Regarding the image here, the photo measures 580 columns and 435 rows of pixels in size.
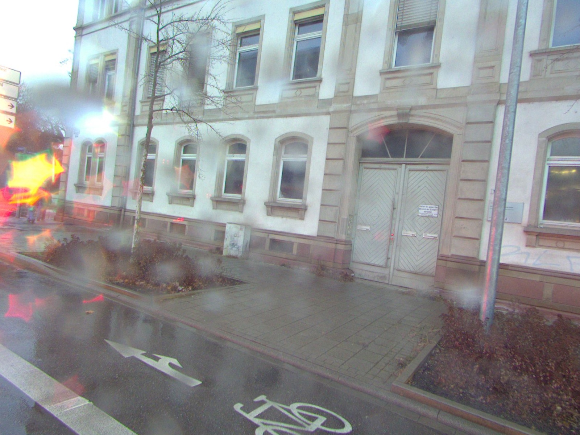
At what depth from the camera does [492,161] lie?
792cm

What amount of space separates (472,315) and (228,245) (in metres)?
8.02

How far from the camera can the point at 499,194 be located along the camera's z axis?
7788 mm

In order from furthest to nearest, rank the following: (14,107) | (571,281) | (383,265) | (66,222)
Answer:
1. (66,222)
2. (14,107)
3. (383,265)
4. (571,281)

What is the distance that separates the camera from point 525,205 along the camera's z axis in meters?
7.49

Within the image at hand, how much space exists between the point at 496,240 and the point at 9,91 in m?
17.6

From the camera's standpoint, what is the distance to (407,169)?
370 inches

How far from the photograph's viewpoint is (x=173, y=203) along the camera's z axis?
547 inches

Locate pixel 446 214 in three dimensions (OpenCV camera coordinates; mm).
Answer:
(3892, -66, 8782)

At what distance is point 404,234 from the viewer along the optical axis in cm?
932

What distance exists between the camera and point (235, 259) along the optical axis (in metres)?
11.3

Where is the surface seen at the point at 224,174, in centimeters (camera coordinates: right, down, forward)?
(-230, -143, 1270)

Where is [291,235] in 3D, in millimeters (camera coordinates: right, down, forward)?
(42, 535, 10755)

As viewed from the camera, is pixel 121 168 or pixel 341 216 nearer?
pixel 341 216

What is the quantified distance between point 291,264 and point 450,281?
4407mm

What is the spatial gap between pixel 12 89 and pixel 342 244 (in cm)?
1417

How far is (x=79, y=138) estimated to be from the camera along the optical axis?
699 inches

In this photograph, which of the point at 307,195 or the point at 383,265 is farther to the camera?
the point at 307,195

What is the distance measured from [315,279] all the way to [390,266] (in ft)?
6.70

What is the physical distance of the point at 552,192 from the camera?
7.43 meters

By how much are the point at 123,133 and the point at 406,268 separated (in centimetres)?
1284

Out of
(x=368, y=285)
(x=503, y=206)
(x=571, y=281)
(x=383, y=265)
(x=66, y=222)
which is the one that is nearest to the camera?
(x=571, y=281)

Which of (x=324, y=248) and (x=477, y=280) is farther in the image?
(x=324, y=248)
